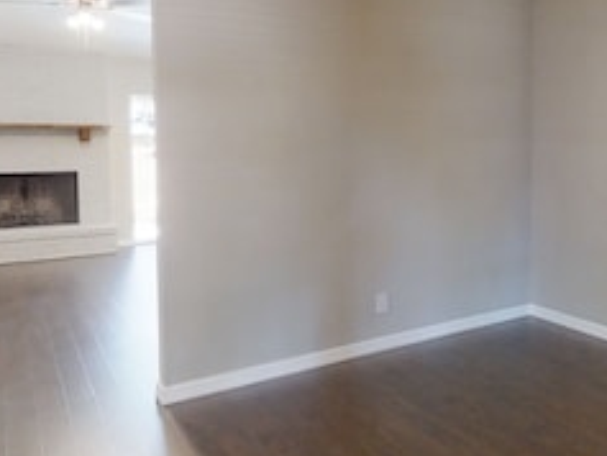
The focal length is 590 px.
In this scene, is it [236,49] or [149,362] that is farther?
[149,362]

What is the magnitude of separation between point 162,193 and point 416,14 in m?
1.99

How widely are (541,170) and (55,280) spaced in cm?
514

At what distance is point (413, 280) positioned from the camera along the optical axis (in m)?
4.12

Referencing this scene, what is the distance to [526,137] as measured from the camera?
434 centimetres

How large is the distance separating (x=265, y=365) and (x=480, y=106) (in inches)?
90.6

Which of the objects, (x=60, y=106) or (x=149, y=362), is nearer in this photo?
(x=149, y=362)

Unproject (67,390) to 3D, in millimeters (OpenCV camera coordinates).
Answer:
(-1214, 882, 3902)

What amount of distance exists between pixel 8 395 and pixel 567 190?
3.69m

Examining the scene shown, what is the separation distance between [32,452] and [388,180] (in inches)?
90.4

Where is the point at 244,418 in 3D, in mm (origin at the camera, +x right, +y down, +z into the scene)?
(-229, 954, 3295)

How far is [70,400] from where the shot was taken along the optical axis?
375 centimetres

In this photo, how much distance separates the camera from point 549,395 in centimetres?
311

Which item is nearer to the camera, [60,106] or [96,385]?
[96,385]

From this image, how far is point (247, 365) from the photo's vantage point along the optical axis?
3735 millimetres

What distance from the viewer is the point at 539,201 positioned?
4.34m

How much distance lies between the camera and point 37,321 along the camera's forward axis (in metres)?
5.46

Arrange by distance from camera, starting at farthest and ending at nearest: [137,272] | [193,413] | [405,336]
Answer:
[137,272], [405,336], [193,413]

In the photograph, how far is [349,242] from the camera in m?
3.89

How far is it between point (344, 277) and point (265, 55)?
1471mm

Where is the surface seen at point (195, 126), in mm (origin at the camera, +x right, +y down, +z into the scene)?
(-523, -571, 3442)

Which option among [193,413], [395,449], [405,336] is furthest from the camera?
[405,336]

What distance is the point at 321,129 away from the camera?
3725 millimetres
